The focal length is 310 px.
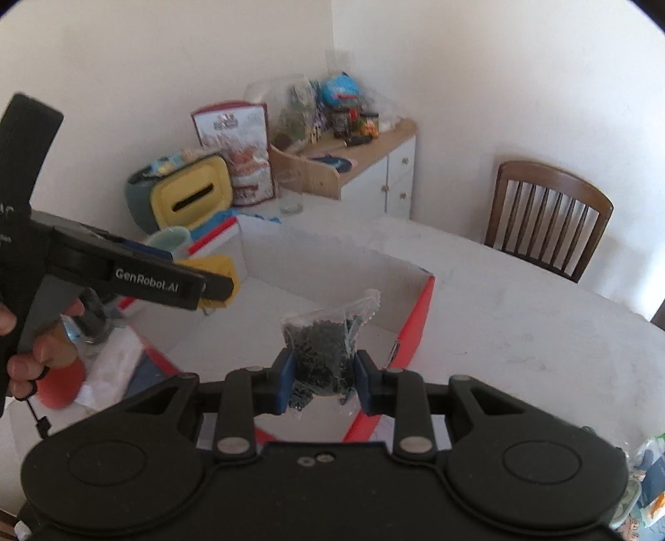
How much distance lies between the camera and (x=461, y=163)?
1.011 meters

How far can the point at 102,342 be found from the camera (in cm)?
38.5

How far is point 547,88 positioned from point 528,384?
959 millimetres

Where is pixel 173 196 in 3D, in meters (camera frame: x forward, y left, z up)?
(0.492, 0.275, 0.158)

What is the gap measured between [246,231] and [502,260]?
1.390ft

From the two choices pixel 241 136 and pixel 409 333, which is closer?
pixel 409 333

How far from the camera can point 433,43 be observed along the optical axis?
0.773 m

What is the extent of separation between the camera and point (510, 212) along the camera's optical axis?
3.075ft

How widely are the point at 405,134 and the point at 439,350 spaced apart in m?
0.864

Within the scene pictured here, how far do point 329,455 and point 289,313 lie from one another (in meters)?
0.364

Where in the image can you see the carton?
(220, 271)

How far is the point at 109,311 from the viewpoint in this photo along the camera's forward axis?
42.7 centimetres

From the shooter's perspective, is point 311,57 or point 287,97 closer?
point 287,97

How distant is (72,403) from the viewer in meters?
0.301

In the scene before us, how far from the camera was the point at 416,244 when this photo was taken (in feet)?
1.706

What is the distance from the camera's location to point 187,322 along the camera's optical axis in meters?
0.388

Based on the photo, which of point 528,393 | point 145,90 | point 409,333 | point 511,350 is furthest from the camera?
point 145,90

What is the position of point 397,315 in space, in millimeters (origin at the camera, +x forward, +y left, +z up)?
(357, -83, -36)
